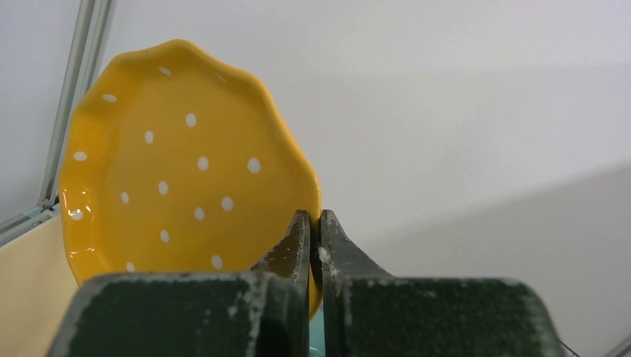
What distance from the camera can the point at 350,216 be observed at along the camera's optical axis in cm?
60.9

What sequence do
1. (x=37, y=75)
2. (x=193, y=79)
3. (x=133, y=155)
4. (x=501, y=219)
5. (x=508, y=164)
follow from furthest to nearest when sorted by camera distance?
1. (x=501, y=219)
2. (x=508, y=164)
3. (x=37, y=75)
4. (x=133, y=155)
5. (x=193, y=79)

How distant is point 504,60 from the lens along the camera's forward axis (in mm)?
481

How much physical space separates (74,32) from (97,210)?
16.52 inches

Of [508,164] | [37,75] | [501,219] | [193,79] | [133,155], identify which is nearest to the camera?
[193,79]

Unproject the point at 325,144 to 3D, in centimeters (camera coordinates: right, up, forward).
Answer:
(1.3, 6.1, 55.8)

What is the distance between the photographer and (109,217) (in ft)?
0.720

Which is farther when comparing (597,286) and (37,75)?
(597,286)

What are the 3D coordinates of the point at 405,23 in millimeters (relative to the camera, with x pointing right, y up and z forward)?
(130, 234, 475)

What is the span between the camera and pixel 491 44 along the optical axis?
0.474 meters

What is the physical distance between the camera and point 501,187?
56.3 cm

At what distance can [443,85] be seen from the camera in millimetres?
503

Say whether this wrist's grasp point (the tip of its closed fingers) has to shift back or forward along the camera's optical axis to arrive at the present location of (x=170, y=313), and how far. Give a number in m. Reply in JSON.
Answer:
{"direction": "back", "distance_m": 0.117}

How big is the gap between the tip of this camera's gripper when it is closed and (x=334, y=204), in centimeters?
45.3

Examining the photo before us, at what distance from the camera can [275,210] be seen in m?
0.164

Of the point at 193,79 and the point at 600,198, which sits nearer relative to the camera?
the point at 193,79

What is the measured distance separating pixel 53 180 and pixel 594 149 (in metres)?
0.959

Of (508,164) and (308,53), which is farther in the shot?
(508,164)

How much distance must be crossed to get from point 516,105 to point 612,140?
0.170m

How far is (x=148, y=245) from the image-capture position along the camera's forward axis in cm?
21.2

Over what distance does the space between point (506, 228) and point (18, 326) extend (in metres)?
0.673

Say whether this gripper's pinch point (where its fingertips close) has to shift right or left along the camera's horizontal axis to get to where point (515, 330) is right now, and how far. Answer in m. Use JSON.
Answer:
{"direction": "right", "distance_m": 0.020}

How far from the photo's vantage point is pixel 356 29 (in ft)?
1.586

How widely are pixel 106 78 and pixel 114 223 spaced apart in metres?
0.097

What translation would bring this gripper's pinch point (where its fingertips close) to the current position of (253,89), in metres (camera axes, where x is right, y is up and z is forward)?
(-0.032, 0.063, 0.012)

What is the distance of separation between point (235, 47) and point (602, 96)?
1.885 ft

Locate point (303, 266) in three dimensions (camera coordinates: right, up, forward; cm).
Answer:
(-0.4, -2.3, 8.5)
